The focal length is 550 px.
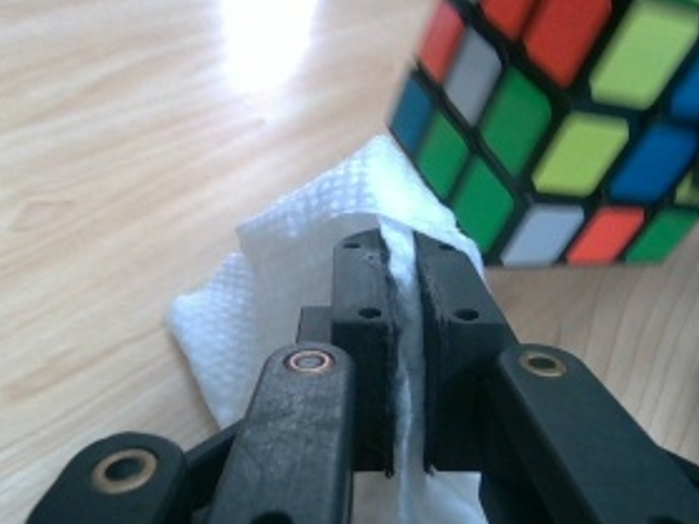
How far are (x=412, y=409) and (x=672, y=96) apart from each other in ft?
0.229

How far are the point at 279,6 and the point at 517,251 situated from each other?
276 mm

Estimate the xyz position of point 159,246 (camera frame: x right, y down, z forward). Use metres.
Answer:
(-0.065, -0.005, 0.185)

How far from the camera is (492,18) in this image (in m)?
0.108

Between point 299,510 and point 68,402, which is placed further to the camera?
point 68,402

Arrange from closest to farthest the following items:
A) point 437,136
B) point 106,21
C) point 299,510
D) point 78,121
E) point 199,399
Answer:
1. point 299,510
2. point 437,136
3. point 199,399
4. point 78,121
5. point 106,21

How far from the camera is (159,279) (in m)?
0.177

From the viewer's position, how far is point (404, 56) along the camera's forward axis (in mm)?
316

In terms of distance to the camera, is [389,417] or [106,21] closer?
[389,417]

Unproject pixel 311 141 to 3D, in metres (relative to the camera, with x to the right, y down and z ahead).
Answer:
(-0.017, -0.054, 0.243)

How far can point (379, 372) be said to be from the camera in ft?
0.242

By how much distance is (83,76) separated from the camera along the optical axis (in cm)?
24.1

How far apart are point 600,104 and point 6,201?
0.185 m

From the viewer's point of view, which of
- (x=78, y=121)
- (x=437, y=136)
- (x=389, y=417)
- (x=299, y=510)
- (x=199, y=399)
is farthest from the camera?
(x=78, y=121)

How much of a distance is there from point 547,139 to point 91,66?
226 mm

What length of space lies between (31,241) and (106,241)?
0.075 ft

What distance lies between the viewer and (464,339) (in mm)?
71

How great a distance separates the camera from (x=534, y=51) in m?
0.097

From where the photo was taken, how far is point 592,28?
0.282 ft

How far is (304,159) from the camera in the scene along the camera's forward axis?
0.234m

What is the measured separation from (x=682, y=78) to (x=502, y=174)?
3.3 cm

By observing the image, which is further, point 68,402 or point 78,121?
point 78,121

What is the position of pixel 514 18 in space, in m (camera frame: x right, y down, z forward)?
(0.031, -0.046, 0.102)
